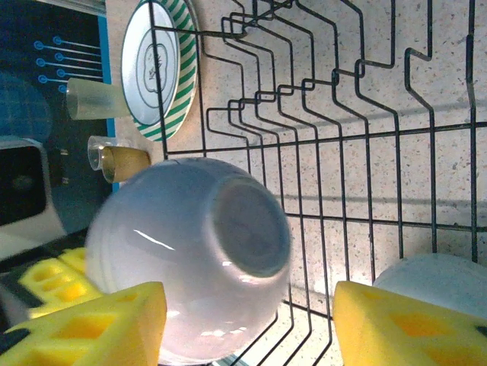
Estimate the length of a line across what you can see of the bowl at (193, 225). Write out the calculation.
True size ≈ 9.5 cm
Opposite edges: (132, 178), (260, 331)
Size in pixels = √((260 - 132)² + (331 - 178)²) = 199 px
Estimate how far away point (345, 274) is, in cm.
32.2
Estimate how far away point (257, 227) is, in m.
0.14
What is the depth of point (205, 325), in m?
0.12
